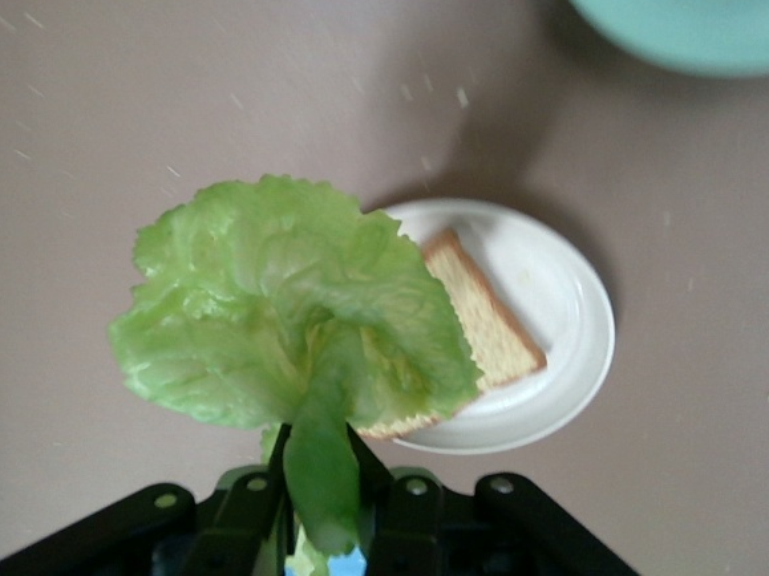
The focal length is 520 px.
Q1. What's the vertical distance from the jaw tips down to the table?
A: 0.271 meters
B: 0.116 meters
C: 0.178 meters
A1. C

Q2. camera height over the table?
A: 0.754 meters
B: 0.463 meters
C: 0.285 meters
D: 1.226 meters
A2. C

